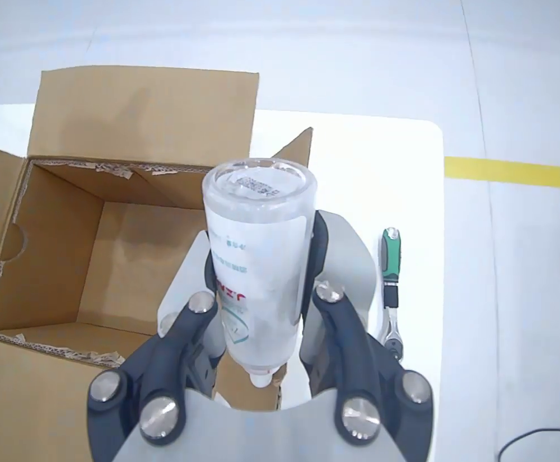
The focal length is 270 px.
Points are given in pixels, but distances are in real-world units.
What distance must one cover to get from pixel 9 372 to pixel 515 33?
2.10 meters

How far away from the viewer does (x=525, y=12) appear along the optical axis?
126.4 centimetres

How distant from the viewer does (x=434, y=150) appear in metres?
0.47

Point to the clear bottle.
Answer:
(256, 227)

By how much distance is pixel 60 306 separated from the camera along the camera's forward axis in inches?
16.38

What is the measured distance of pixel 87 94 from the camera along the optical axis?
0.33 m

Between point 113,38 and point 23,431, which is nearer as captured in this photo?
point 23,431

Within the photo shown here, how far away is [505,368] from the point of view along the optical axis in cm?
89.9

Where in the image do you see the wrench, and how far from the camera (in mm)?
(391, 284), 418 mm

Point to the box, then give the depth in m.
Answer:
(51, 244), 0.388 m

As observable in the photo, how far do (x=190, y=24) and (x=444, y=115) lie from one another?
54.11 inches

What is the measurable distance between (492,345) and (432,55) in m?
1.27

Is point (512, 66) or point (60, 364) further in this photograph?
point (512, 66)

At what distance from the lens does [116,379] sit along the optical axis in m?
0.07

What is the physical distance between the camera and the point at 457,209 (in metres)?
1.03

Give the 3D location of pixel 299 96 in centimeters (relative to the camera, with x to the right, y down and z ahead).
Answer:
(8.7, -60.9, 121.3)

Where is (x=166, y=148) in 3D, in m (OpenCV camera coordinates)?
(-0.136, -0.096, 0.315)

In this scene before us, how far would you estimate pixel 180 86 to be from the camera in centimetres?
31.9

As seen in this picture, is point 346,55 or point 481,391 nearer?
point 481,391

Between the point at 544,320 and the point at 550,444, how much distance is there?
40.1cm
